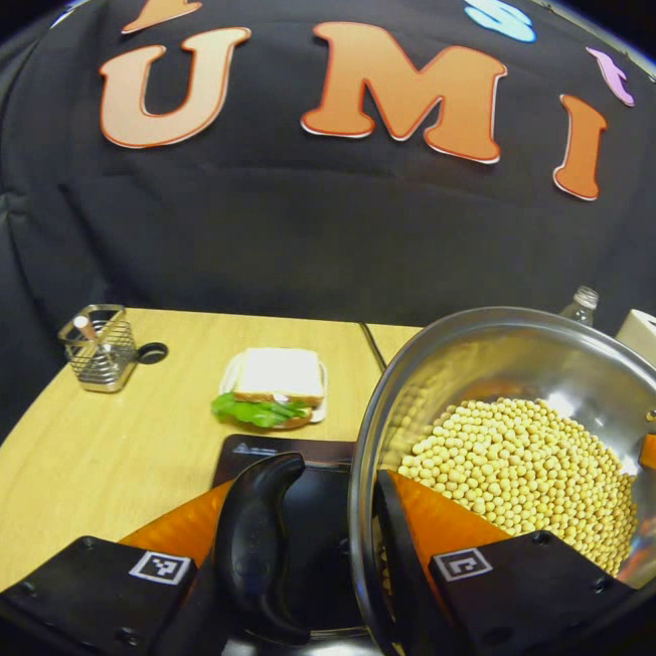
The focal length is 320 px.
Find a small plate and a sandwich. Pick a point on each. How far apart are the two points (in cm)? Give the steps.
Small plate: at (322, 407), depth ≈ 41.2 cm
Sandwich: at (273, 397), depth ≈ 37.9 cm
Gap in the image plane ≈ 6.5 cm
Depth gap = 41.2 − 37.9 = 3.3 cm
Total distance = √(gap in the image plane² + depth gap²) = √(6.5² + 3.3²) = 7.3 cm
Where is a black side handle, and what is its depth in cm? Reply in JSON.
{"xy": [251, 543], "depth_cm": 7.5}
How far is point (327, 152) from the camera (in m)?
0.442
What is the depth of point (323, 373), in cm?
48.5
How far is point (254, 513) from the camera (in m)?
0.090
